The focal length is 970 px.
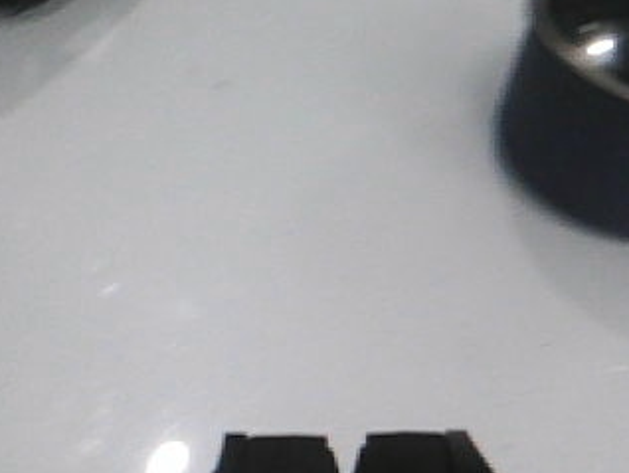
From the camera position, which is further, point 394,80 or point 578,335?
point 394,80

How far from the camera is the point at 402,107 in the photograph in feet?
1.990

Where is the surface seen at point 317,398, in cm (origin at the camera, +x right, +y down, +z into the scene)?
(0.1, 7.2, 43.2)

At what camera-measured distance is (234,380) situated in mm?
434

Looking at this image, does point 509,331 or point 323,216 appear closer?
point 509,331

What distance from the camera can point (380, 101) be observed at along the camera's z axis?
0.609 meters

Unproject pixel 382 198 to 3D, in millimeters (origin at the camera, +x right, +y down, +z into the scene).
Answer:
(38, -21, 540)

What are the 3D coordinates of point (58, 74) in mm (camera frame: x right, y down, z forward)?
(-151, -96, 580)

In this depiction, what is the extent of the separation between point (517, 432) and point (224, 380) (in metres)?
0.133

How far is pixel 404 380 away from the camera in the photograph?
1.465 ft

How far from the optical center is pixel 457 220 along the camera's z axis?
534mm

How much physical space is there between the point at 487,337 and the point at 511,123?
0.484ft

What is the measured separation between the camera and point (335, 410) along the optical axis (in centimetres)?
42.9

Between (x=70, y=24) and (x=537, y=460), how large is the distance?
0.392 m

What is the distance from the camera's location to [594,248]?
1.744 feet

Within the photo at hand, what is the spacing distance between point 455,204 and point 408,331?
0.104m

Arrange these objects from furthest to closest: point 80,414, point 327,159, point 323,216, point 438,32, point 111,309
point 438,32 → point 327,159 → point 323,216 → point 111,309 → point 80,414

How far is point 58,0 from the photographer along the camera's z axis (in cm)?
63.7

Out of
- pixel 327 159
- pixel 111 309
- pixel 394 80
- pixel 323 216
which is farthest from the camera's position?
pixel 394 80

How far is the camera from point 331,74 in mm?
623

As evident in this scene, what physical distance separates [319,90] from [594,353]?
0.241 meters

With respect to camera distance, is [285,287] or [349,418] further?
[285,287]

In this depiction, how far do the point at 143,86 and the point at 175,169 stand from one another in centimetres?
7.7
